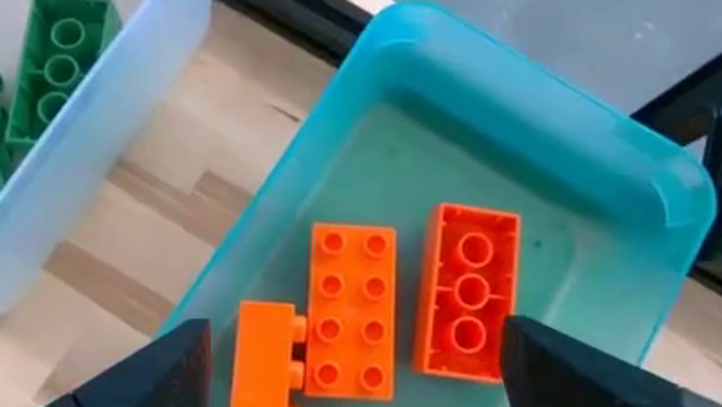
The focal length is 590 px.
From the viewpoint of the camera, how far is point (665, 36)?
135.0 centimetres

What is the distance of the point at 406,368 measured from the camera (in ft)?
0.765

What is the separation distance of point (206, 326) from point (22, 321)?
6.36 inches

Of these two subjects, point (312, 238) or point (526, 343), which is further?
point (312, 238)

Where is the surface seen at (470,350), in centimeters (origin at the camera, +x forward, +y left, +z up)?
(21.5, -4.0, -5.4)

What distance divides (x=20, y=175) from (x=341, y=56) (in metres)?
0.145

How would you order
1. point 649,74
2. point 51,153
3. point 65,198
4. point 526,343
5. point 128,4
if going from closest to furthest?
1. point 526,343
2. point 51,153
3. point 65,198
4. point 128,4
5. point 649,74

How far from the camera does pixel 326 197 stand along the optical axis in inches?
9.71

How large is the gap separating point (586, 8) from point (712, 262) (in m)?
1.238

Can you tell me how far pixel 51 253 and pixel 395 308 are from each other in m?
0.142

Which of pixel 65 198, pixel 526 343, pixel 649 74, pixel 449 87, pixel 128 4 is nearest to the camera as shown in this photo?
pixel 526 343

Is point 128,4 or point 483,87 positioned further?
point 128,4

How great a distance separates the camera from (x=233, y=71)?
25.8 cm

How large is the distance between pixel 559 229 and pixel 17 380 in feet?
0.754

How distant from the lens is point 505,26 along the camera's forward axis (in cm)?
129.5

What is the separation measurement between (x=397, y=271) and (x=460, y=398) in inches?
2.24

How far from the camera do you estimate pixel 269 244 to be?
237 mm

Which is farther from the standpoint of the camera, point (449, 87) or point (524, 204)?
point (524, 204)

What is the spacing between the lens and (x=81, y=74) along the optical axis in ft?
0.742

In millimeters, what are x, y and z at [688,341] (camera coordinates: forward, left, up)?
(253, -137, -58)

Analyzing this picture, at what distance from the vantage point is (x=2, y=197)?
16.3 cm

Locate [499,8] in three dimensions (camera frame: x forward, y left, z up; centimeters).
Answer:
(130.5, -29.2, 41.5)

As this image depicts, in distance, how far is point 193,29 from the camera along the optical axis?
240 millimetres
